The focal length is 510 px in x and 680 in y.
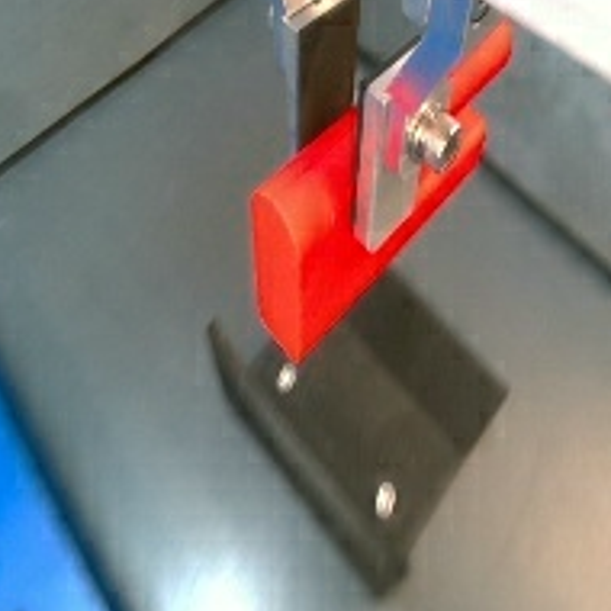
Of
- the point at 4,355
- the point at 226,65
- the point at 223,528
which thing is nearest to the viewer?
the point at 223,528

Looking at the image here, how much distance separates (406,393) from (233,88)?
0.226m

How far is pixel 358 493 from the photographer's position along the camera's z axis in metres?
0.278

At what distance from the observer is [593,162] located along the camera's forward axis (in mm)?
329

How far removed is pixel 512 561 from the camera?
27.3 centimetres

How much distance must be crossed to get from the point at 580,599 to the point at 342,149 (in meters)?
0.240

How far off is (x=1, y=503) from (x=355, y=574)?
0.173 meters

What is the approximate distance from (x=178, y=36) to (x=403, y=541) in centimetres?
33.7

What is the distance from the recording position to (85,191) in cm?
35.5

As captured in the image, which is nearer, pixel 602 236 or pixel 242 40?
pixel 602 236

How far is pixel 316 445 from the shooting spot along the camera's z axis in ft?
0.941

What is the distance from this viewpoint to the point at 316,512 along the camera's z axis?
263 millimetres

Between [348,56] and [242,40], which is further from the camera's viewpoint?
[242,40]

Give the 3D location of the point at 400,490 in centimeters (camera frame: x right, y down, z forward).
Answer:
(5.2, 7.6, 27.9)

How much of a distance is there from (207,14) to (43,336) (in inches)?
9.45

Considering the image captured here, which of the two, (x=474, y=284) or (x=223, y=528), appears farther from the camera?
(x=474, y=284)

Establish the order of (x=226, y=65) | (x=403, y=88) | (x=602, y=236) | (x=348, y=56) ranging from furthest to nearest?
(x=226, y=65), (x=602, y=236), (x=348, y=56), (x=403, y=88)

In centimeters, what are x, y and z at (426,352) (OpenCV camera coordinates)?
(6.9, 2.0, 28.9)

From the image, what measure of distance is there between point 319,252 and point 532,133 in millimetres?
270

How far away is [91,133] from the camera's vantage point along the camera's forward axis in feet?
1.229

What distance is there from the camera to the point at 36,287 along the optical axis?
0.327 metres

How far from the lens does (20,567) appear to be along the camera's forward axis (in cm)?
22.2

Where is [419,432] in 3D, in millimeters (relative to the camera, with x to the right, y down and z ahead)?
(66, 55, 290)
